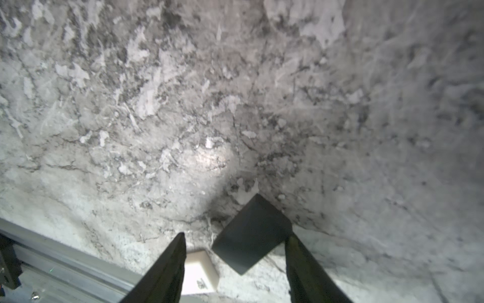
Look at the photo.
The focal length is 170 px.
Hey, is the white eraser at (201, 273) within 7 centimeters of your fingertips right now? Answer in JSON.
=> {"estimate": true}
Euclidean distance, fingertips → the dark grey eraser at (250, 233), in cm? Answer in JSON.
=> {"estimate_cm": 1.2}
